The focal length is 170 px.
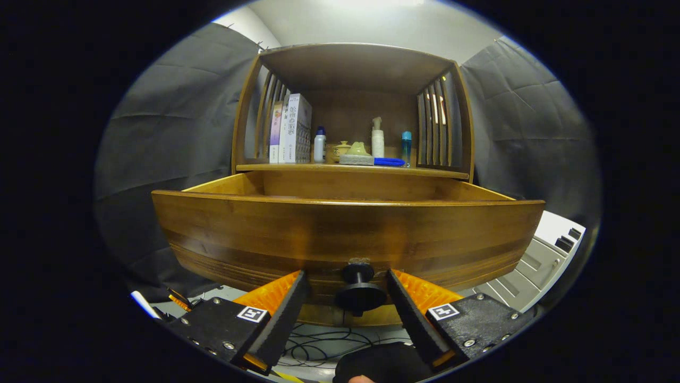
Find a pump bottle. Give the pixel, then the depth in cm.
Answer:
(377, 137), 55.6 cm

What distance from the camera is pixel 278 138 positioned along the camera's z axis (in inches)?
18.65

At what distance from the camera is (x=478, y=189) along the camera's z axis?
255mm

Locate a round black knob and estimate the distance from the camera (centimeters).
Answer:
(360, 290), 11.0 centimeters

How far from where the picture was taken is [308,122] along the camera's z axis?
0.559m

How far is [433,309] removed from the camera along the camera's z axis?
65 millimetres

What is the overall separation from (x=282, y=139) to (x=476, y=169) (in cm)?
119.6

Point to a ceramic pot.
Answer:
[341, 150]

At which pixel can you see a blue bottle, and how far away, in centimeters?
(406,144), 55.3 centimeters

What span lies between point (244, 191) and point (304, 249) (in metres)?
0.283

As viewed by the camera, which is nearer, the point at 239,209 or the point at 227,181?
the point at 239,209

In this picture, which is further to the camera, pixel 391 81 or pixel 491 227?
pixel 391 81

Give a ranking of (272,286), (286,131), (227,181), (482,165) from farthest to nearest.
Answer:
1. (482,165)
2. (286,131)
3. (227,181)
4. (272,286)

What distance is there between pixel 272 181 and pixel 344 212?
35.7 centimetres

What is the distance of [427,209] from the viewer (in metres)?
0.126

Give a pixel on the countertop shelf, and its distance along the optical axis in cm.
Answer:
(297, 167), 33.1 cm

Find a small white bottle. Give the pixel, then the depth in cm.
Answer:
(319, 145), 51.9 cm

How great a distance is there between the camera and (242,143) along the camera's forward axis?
33.9cm

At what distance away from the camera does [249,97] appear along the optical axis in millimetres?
310

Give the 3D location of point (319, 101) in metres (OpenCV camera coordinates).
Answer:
(-0.104, -0.448, 0.598)

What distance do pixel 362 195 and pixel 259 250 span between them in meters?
0.323

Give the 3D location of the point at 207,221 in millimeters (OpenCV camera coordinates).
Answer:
(-136, 26, 132)

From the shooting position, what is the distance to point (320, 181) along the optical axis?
0.422 meters
